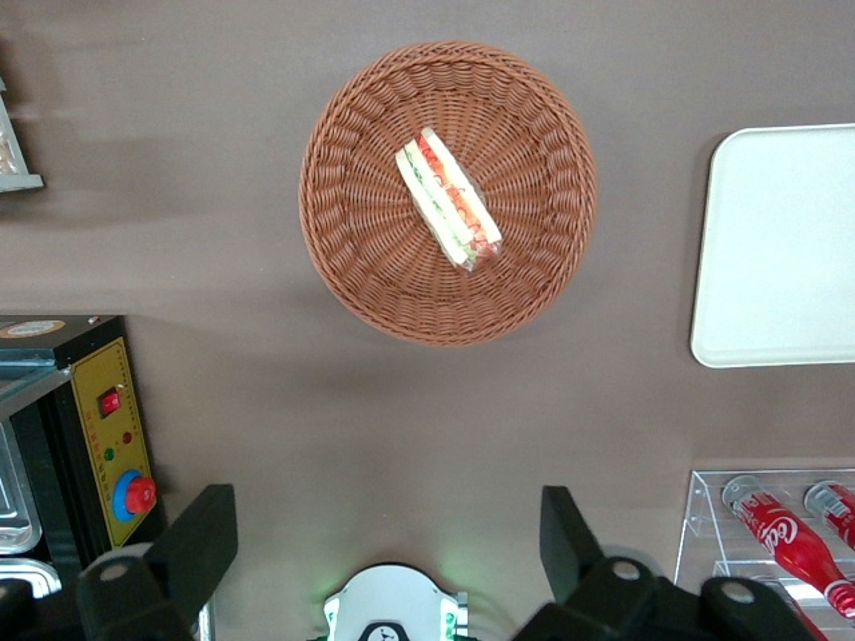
**narrower than 0.17 m, the reddish-brown wicker bowl at (505, 123)?**
no

**The reddish-brown wicker bowl at (505, 123) to the tray at (776, 283), how far?**
about 0.360 m

